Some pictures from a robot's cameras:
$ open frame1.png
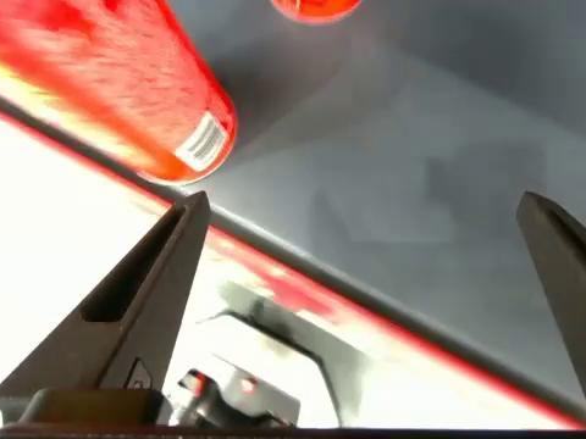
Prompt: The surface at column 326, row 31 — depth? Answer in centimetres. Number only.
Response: 24.6

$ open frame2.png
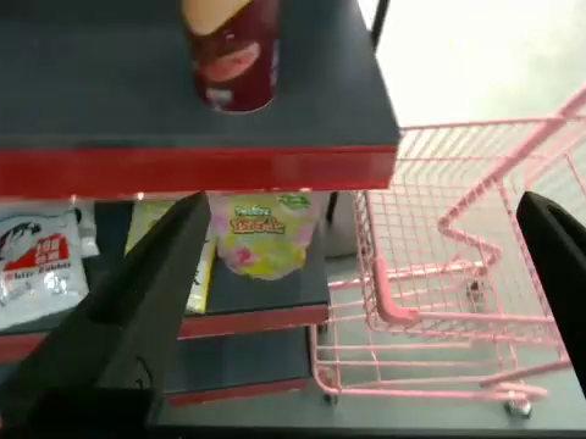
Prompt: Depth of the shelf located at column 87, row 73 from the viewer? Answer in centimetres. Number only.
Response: 32.8

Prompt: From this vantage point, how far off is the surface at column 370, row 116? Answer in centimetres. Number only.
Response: 32.1

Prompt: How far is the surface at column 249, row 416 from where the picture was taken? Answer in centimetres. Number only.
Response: 105.6

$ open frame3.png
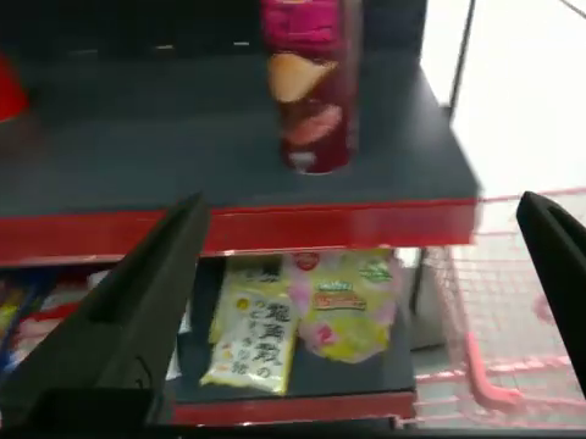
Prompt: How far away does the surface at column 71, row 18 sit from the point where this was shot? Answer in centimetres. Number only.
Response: 52.3

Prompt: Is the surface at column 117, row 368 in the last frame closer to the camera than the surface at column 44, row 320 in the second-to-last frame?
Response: yes

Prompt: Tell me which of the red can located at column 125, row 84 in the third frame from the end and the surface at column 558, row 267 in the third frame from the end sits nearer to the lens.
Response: surface at column 558, row 267 in the third frame from the end

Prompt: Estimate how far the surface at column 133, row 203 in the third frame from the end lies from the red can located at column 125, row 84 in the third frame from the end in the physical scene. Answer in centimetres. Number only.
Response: 12.3

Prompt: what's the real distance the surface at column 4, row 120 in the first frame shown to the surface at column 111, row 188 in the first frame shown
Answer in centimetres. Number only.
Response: 8.3

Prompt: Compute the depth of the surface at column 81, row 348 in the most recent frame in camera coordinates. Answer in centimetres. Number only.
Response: 7.4

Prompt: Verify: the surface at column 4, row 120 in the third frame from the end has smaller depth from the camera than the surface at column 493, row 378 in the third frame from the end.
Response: no

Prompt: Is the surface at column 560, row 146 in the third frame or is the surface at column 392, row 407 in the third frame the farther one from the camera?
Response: surface at column 560, row 146 in the third frame

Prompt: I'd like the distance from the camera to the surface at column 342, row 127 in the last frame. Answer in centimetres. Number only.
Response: 29.9

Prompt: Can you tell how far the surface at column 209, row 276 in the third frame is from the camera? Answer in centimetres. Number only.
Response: 79.1

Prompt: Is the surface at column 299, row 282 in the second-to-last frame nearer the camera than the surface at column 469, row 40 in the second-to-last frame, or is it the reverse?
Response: surface at column 299, row 282 in the second-to-last frame

